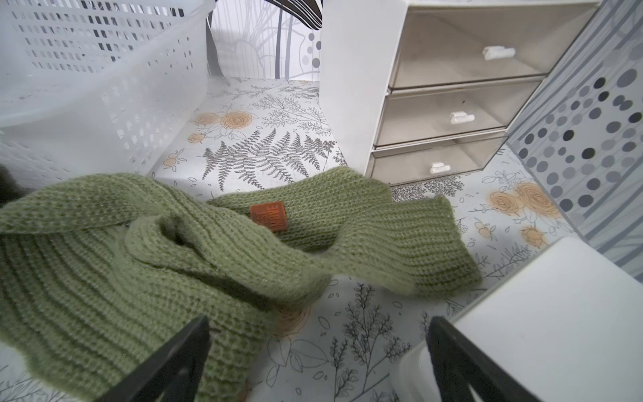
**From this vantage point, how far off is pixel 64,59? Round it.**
13 in

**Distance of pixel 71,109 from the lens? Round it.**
5 in

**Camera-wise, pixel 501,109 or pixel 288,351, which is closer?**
pixel 288,351

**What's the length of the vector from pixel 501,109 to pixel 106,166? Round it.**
14 in

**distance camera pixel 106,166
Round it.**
7 in

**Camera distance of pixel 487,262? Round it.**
8 in

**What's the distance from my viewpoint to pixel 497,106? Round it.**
8 in

